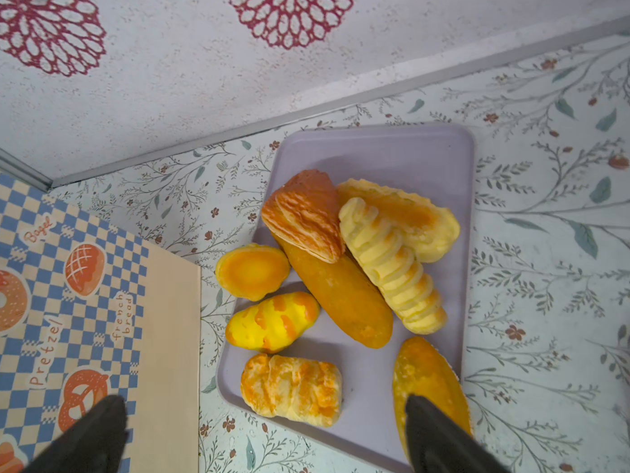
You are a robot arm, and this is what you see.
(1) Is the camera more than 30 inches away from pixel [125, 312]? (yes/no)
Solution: No.
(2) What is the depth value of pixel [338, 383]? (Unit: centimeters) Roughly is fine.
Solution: 32
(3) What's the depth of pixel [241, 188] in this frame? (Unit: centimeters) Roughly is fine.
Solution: 50
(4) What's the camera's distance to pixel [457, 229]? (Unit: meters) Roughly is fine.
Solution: 0.35
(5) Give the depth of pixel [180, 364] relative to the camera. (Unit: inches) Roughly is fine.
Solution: 14
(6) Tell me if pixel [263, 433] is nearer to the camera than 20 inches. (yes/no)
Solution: Yes.
